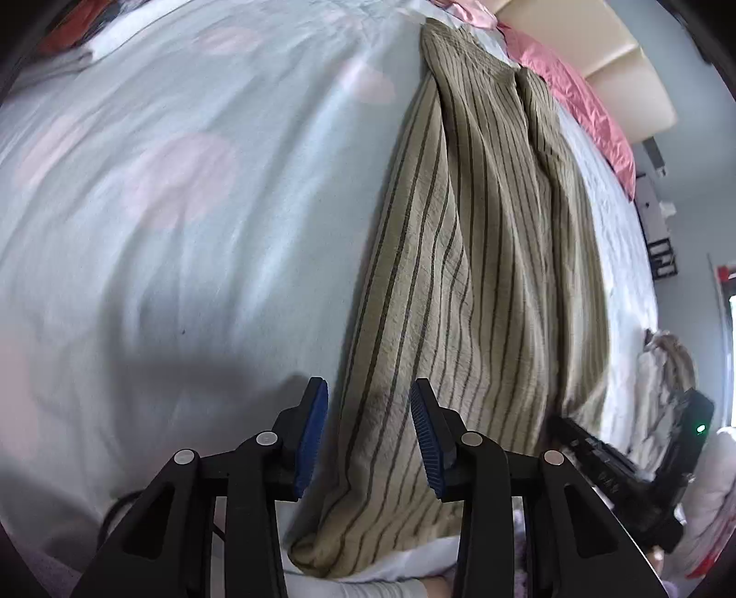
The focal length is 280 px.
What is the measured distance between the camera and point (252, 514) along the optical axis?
4.7 cm

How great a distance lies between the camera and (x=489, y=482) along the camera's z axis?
5.6 centimetres

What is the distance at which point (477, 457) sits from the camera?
65mm

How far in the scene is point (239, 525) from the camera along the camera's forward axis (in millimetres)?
43
